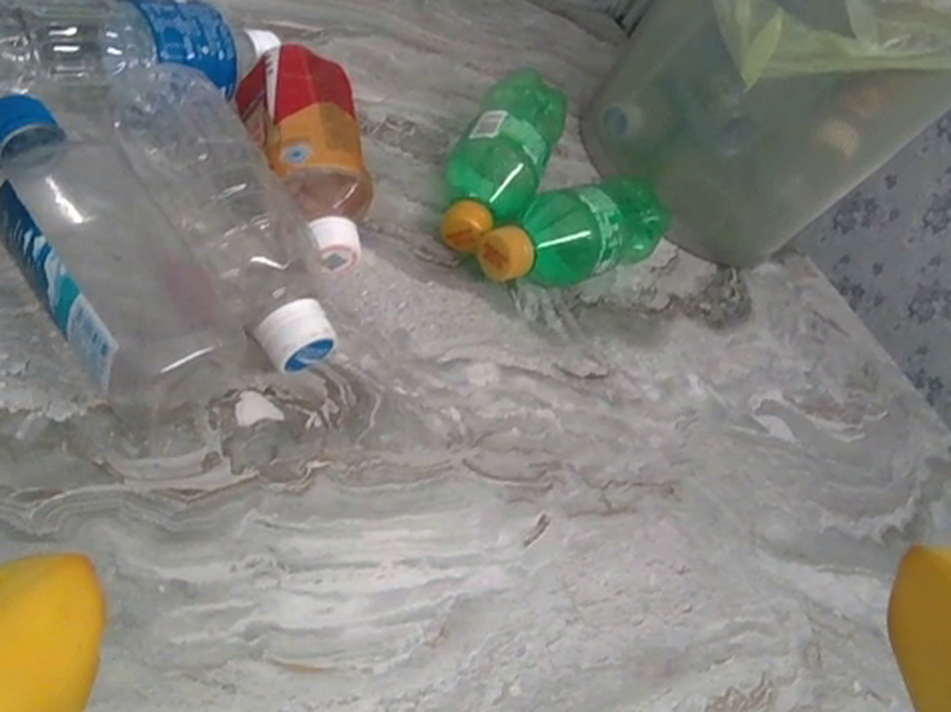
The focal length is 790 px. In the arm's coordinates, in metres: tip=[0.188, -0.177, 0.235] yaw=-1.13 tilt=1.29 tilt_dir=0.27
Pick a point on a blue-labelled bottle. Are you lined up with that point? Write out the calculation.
Blue-labelled bottle: pixel (121, 283)
Going straight down, the gripper lands: below the image
Gap right in the image ≈ -0.068 m
Gap up in the image ≈ 0.177 m
Image right, in the arm's axes = (cos(yaw), sin(yaw)) = (cos(-1.13), sin(-1.13)) = (0.427, -0.904)
Image up, in the arm's axes = (-sin(yaw), cos(yaw)) = (0.904, 0.427)
Move = gap right × image right + gap up × image up = -0.068 × (0.427, -0.904) + 0.177 × (0.904, 0.427) = (0.131, 0.137) m
Target = tip + move = (0.188, -0.177) + (0.131, 0.137) = (0.319, -0.040) m
Length of the move = √(0.131² + 0.137²) = 0.190 m
Lined up (within 0.02 m)? 0.190 ≥ 0.02, so no
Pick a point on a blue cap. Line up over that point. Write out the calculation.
Blue cap: pixel (11, 113)
Going straight down, the gripper lands: below the image
Gap right in the image ≈ -0.140 m
Gap up in the image ≈ 0.258 m
Image right, in the arm's axes = (cos(yaw), sin(yaw)) = (cos(-1.13), sin(-1.13)) = (0.427, -0.904)
Image up, in the arm's axes = (-sin(yaw), cos(yaw)) = (0.904, 0.427)
Move = gap right × image right + gap up × image up = -0.140 × (0.427, -0.904) + 0.258 × (0.904, 0.427) = (0.173, 0.237) m
Target = tip + move = (0.188, -0.177) + (0.173, 0.237) = (0.361, 0.060) m
Length of the move = √(0.173² + 0.237²) = 0.293 m
Lined up to begin with (within 0.02 m)? 0.293 ≥ 0.02, so no
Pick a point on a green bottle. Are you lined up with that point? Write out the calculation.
Green bottle: pixel (500, 157)
Going straight down, the gripper lands: below the image
Gap right in the image ≈ 0.098 m
Gap up in the image ≈ 0.372 m
Image right, in the arm's axes = (cos(yaw), sin(yaw)) = (cos(-1.13), sin(-1.13)) = (0.427, -0.904)
Image up, in the arm's axes = (-sin(yaw), cos(yaw)) = (0.904, 0.427)
Move = gap right × image right + gap up × image up = 0.098 × (0.427, -0.904) + 0.372 × (0.904, 0.427) = (0.378, 0.070) m
Target = tip + move = (0.188, -0.177) + (0.378, 0.070) = (0.566, -0.107) m
Length of the move = √(0.378² + 0.070²) = 0.384 m
Lined up (within 0.02 m)? 0.384 ≥ 0.02, so no
